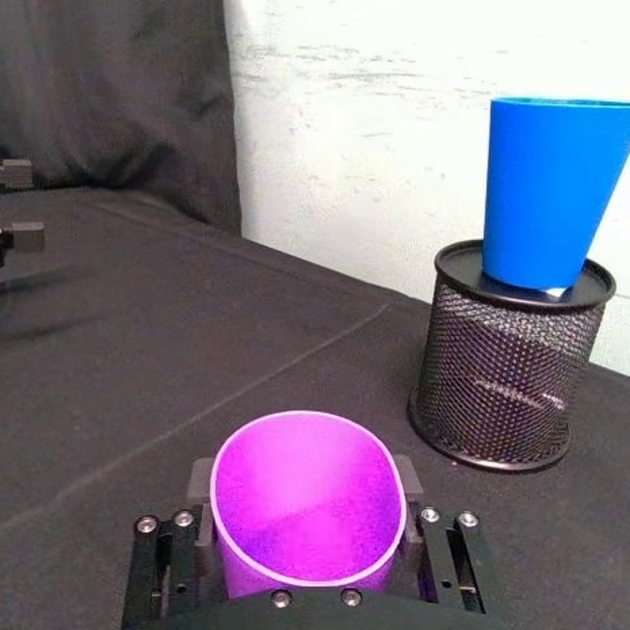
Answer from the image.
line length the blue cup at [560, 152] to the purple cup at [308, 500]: 0.173 m
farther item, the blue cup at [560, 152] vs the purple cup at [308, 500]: the blue cup
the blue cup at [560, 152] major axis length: 0.084 m
